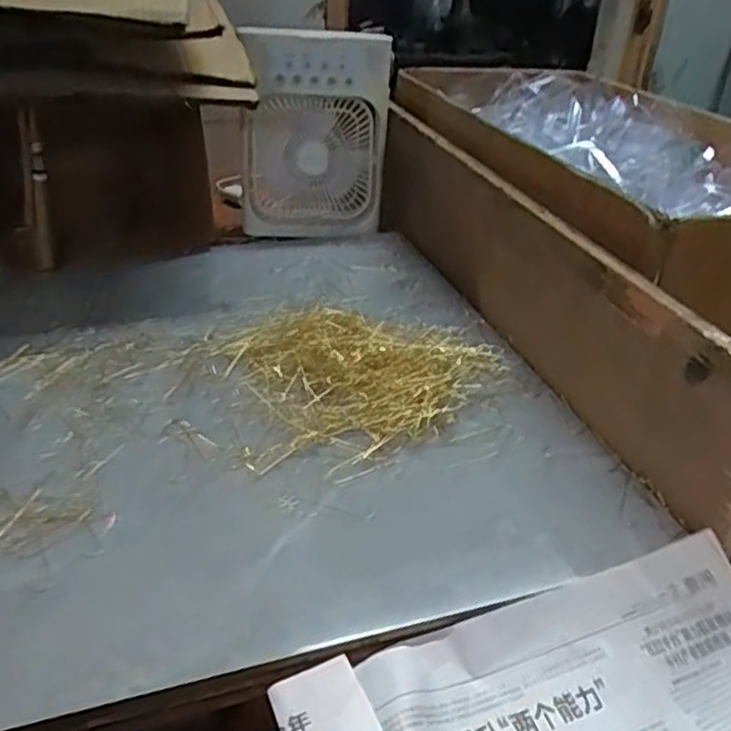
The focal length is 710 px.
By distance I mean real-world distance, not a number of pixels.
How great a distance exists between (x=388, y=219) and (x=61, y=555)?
65.9cm

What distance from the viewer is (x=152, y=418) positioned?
1.986ft

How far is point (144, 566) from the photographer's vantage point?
468mm

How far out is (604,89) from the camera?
0.918 m

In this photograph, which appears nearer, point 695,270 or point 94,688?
point 94,688

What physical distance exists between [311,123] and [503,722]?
0.779 meters

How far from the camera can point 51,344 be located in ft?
2.282

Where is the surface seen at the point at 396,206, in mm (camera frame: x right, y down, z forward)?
(43, -217, 967)

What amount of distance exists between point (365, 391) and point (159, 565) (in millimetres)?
226

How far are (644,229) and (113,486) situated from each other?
1.478 feet

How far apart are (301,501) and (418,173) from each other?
0.527 meters

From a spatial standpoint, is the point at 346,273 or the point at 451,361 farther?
the point at 346,273

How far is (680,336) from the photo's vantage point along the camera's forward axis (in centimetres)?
49.0

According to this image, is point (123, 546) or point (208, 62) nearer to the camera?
point (123, 546)

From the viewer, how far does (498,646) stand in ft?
1.447

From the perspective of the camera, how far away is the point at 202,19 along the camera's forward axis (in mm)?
699

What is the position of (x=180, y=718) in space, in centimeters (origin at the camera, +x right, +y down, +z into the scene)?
(-10.5, 20.1, 40.2)

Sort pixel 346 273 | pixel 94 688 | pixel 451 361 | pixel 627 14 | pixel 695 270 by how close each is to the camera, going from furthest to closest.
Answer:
pixel 627 14 > pixel 346 273 > pixel 451 361 > pixel 695 270 > pixel 94 688

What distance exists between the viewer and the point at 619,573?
48.1 centimetres

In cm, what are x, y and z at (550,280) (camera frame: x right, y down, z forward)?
(17.4, -7.9, 66.3)

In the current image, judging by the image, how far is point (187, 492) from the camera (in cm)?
53.2

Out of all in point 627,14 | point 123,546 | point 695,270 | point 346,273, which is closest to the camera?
point 123,546

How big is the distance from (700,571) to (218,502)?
1.113 ft
